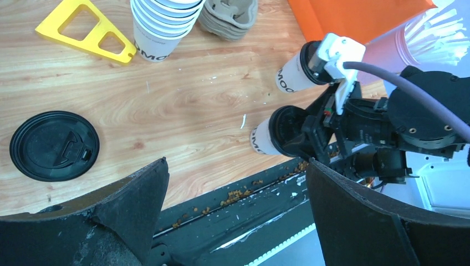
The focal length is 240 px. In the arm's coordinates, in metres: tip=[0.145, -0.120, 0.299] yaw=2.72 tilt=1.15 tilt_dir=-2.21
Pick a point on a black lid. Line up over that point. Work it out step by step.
Black lid: at (54, 144)
Going straight down, the gripper lands at: (160, 176)
Error right in the image ≈ -0.144 m
Error up in the image ≈ 0.036 m
Image right, in the arm's axes = (cos(yaw), sin(yaw)) = (cos(2.72), sin(2.72)) = (-0.912, 0.409)
Image up, in the arm's axes = (-sin(yaw), cos(yaw)) = (-0.409, -0.912)
Move = error right × image right + error up × image up = -0.144 × (-0.912, 0.409) + 0.036 × (-0.409, -0.912) = (0.117, -0.092) m
Target = tip + move = (0.145, -0.120) + (0.117, -0.092) = (0.262, -0.212) m
Length of the move = √(0.117² + (-0.092)²) = 0.149 m
Lined up before the move (within 0.02 m)? 0.149 ≥ 0.02, so no
